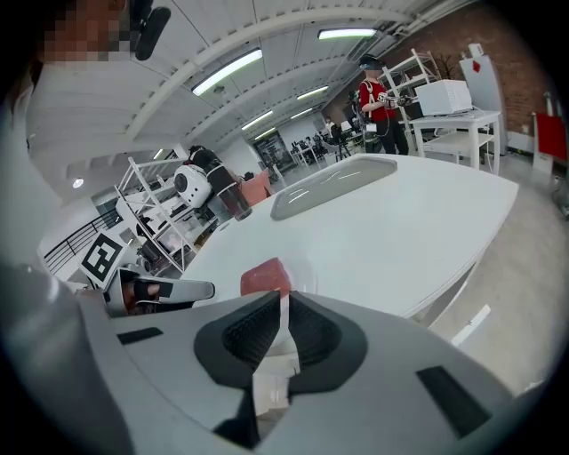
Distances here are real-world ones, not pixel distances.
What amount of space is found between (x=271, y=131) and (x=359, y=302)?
582.6cm

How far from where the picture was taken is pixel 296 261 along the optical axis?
0.642ft

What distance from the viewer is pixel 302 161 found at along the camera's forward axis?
16.800 feet

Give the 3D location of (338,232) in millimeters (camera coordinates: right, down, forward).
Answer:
(84, 10, 201)

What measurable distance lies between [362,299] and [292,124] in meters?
6.035

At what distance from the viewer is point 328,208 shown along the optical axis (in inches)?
10.69

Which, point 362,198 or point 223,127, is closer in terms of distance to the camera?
point 362,198

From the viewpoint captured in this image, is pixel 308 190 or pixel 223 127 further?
pixel 223 127

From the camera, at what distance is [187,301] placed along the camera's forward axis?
0.137 meters

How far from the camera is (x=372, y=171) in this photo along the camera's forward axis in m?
0.306

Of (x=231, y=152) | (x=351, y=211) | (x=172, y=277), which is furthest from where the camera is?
(x=231, y=152)

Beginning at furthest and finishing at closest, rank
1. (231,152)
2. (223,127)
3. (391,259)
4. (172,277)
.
(231,152) → (223,127) → (172,277) → (391,259)

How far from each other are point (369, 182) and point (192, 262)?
602 mm

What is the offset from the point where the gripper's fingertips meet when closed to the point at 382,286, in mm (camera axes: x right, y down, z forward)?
(102, 6, 0)

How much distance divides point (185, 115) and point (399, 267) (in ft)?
12.740

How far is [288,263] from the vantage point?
0.656 feet

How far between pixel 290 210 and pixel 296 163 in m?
5.403

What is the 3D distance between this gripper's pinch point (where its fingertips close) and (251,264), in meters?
0.152

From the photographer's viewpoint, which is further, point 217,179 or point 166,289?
point 217,179

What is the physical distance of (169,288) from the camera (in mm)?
128

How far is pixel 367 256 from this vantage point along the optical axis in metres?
0.142

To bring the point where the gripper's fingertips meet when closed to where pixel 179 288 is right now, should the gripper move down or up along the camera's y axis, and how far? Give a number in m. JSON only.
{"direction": "down", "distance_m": 0.025}

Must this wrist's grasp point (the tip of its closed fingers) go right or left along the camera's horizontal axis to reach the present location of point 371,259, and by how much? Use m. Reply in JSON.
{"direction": "right", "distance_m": 0.107}

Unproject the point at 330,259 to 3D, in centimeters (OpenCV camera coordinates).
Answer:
(6.0, 4.3, 16.8)

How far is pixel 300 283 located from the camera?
0.525 ft

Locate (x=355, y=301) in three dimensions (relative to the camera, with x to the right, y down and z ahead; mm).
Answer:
(68, 73, 111)

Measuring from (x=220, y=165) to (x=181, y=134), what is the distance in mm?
3905
